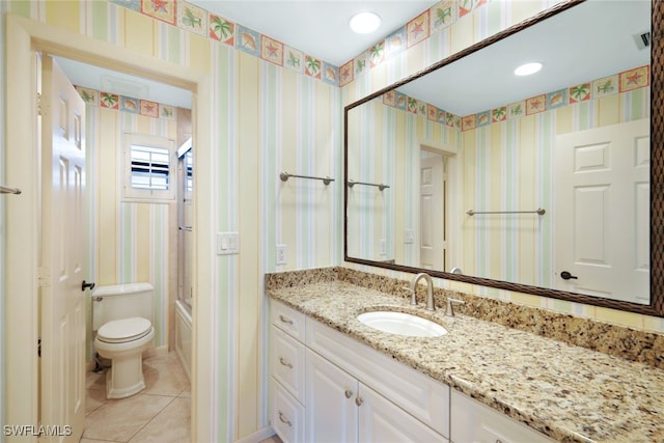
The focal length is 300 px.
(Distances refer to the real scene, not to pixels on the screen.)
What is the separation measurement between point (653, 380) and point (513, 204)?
66cm

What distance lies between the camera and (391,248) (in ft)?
5.79

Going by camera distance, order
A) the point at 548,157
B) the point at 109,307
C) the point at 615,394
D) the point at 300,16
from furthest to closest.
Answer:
1. the point at 109,307
2. the point at 300,16
3. the point at 548,157
4. the point at 615,394

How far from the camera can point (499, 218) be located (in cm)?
127

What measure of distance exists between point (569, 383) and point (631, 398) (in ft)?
0.38

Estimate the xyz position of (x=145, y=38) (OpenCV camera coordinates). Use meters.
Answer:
(-0.87, -0.86, 1.39)

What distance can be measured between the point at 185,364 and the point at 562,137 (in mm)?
2909

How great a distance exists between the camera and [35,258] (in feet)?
3.87

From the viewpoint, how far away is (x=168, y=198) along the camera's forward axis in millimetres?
2881

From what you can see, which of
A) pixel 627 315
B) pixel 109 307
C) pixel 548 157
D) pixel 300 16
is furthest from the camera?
pixel 109 307

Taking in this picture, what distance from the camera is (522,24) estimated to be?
1.16 m

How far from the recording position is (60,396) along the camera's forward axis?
4.58ft

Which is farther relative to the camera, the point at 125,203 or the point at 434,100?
the point at 125,203

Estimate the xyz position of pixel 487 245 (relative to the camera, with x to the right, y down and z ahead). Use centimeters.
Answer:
(68, 10, 130)

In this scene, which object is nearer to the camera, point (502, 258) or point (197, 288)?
point (502, 258)

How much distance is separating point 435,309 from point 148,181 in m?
2.71

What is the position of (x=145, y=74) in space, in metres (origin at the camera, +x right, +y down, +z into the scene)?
(-0.89, -0.71, 1.43)

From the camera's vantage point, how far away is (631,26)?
0.93 m

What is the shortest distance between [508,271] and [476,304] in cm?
19

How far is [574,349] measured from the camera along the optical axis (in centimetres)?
98

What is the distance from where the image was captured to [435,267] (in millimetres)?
1508

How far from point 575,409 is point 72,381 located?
2140 millimetres

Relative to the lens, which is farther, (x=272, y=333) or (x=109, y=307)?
(x=109, y=307)
